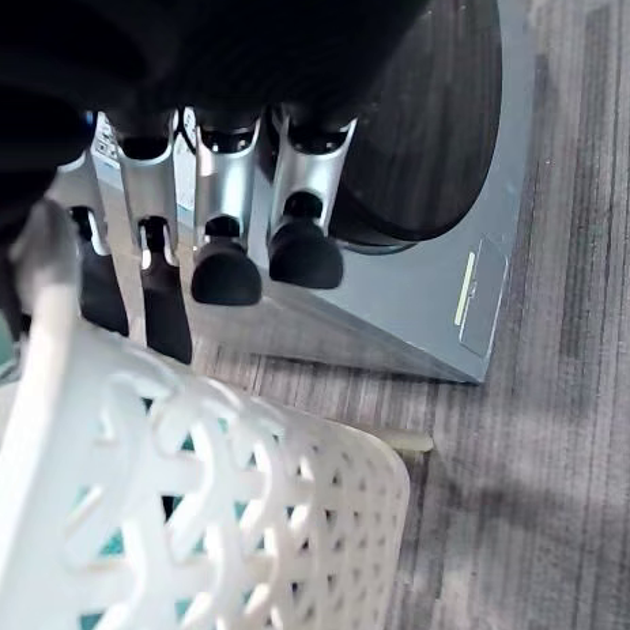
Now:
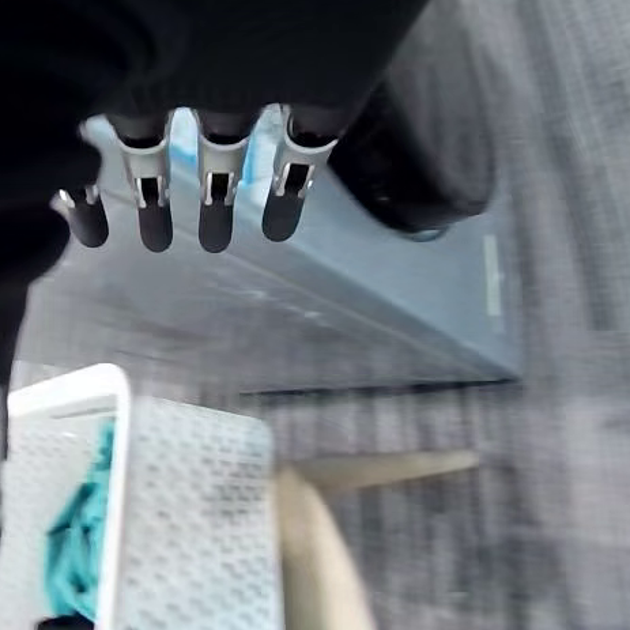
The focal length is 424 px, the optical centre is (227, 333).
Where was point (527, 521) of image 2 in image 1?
on the gripper
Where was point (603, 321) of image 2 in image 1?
on the gripper
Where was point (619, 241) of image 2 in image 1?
on the gripper
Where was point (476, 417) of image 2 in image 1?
on the gripper
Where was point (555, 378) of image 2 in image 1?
on the gripper
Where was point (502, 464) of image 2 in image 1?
on the gripper
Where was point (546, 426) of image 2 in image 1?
on the gripper
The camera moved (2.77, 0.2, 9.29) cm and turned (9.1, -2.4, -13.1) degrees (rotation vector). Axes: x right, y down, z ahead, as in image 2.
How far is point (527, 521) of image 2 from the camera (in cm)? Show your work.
Match in image 1: it moves with the camera, so can't triangulate
Estimated depth ≈ 10.3 cm
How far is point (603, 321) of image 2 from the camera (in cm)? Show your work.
Match in image 1: it moves with the camera, so can't triangulate
Estimated depth ≈ 6.5 cm
